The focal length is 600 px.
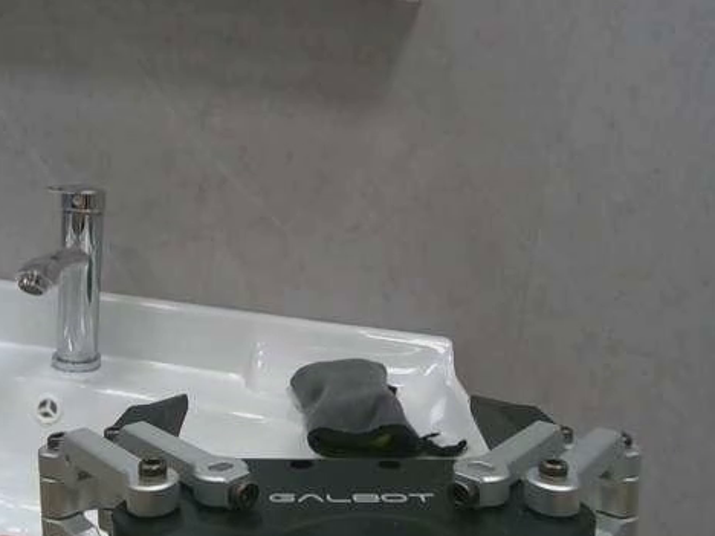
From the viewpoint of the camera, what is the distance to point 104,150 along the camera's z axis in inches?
24.87

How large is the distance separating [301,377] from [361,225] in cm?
18.4

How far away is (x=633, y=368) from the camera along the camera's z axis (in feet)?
2.32

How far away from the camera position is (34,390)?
0.54m

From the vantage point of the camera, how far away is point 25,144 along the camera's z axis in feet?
2.05

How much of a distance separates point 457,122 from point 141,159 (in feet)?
1.14

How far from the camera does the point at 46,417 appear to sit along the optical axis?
1.763 feet

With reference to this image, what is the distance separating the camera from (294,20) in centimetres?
62.9

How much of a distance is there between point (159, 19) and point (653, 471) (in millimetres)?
762

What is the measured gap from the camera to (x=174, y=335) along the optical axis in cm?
64.2

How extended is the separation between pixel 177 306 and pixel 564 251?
1.431 feet

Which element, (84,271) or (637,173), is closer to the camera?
(84,271)

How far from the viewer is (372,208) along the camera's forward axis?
66.3cm

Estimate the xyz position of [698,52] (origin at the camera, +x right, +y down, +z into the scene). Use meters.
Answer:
(0.361, -0.230, 0.665)

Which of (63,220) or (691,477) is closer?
(63,220)

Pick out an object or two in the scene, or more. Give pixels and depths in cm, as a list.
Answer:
- towel (346, 411): 49.5 cm

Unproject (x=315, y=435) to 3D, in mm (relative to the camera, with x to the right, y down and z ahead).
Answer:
(-35, 136, 479)
